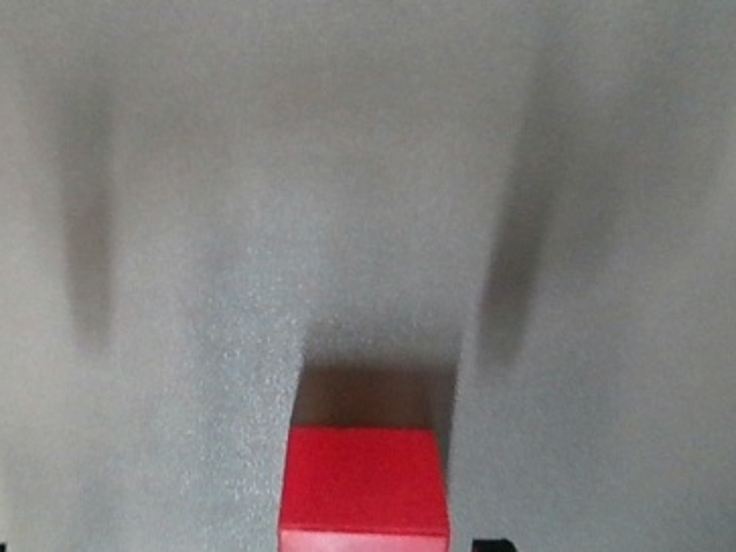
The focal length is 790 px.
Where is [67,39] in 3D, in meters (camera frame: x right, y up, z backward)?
(-0.061, 0.048, -0.154)

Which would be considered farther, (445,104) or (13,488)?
(13,488)

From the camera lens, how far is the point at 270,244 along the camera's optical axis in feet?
0.56

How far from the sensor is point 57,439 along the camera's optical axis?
0.19m

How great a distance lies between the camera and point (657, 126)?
164 mm

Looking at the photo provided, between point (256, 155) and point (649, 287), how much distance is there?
0.09m

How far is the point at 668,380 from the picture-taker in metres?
0.19

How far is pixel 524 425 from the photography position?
0.19m

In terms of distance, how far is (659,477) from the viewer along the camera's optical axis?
0.20m

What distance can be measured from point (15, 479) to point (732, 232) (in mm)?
180

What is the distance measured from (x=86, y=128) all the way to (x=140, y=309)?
0.04 metres

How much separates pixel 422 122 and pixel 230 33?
0.141 ft

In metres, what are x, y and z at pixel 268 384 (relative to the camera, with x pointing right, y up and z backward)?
(-0.024, -0.026, -0.185)

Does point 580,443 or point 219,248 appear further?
point 580,443

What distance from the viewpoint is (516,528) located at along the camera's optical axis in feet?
0.66

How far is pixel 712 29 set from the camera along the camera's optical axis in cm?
15.7

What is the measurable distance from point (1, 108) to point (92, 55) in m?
0.02

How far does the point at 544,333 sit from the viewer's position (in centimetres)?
18.1

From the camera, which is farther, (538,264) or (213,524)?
(213,524)

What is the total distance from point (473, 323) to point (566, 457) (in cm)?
4.3

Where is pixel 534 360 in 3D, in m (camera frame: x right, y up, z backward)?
(0.038, -0.019, -0.184)
